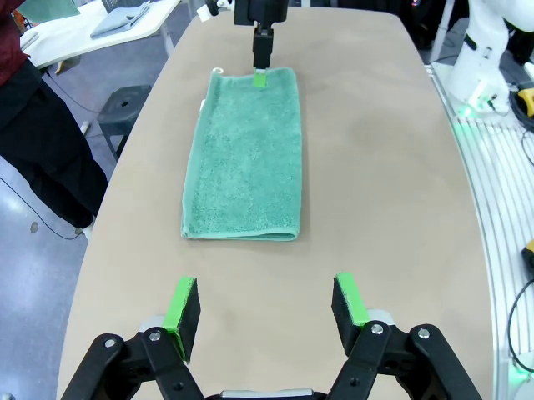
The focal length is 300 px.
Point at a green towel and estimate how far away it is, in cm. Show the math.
Position in the image: (244, 177)
Opposite edges: (190, 152), (301, 155)
Apparent size = √((301 − 190)² + (155 − 152)²) = 111 px
Physical size ≈ 17.3 cm
Depth = focal length × physical size / apparent size = 300 × 17.3 / 111 = 46.8 cm
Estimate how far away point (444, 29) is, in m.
1.487
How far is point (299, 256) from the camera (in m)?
0.383
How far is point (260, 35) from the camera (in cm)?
44.0
